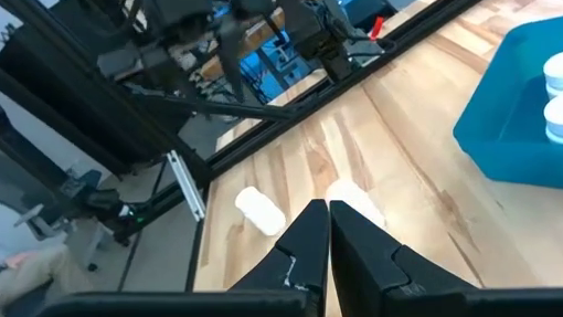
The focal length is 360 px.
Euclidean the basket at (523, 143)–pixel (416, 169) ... 15.4 cm
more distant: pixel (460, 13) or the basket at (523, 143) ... pixel (460, 13)
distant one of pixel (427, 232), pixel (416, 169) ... pixel (416, 169)
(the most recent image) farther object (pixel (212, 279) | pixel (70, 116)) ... pixel (70, 116)
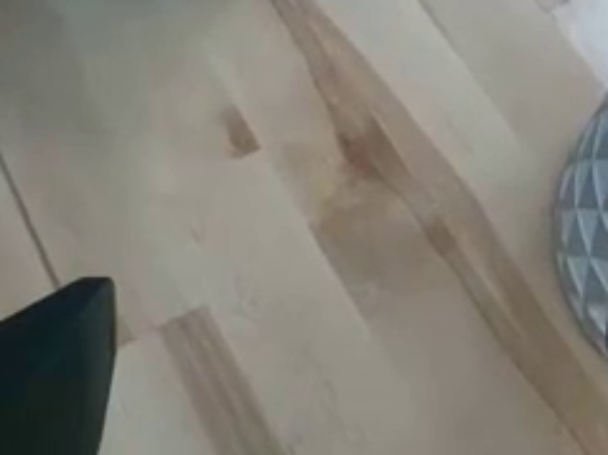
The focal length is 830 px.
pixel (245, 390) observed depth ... 27.3 cm
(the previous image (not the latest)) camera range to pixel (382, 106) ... 58.2 cm
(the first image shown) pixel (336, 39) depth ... 64.4 cm
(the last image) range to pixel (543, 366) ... 27.9 cm
